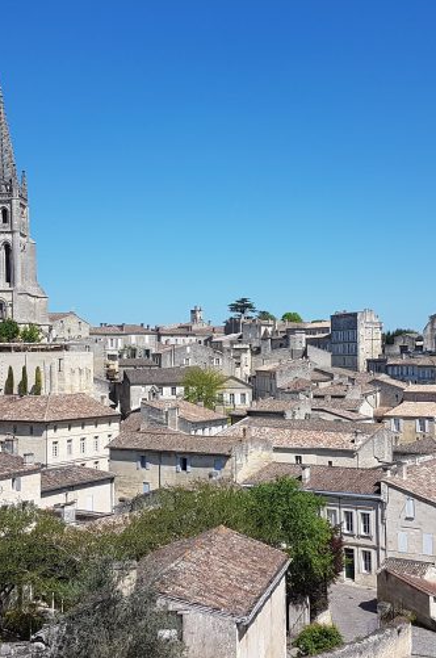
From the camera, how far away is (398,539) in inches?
1645

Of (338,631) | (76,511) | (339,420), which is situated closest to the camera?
(338,631)

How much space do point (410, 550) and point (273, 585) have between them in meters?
21.4

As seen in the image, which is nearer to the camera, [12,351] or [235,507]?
[235,507]

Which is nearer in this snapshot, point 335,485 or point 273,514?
point 273,514

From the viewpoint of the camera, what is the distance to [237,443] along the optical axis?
157ft

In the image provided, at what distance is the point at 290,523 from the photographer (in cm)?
3464

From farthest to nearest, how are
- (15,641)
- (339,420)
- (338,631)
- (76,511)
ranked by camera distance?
(339,420) → (76,511) → (338,631) → (15,641)

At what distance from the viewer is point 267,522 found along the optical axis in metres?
34.3

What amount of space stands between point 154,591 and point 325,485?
2671 cm

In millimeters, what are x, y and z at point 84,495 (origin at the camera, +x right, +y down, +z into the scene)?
(-5837, 7310, 40569)

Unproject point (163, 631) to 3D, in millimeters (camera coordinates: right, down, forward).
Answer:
(-1065, 5903, 18094)

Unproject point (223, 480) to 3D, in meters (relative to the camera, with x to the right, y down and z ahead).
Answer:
(0.28, 7.20, 44.14)

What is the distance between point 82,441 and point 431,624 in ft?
69.9

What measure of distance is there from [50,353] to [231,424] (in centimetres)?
1726

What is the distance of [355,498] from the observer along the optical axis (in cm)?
4283

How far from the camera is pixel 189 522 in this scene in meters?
31.0

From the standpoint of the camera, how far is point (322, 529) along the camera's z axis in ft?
116

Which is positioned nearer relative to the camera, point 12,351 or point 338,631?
point 338,631

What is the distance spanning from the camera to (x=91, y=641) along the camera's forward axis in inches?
708

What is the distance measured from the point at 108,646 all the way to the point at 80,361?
189 ft

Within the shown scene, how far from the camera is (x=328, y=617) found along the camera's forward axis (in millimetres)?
35668

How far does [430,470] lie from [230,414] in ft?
110
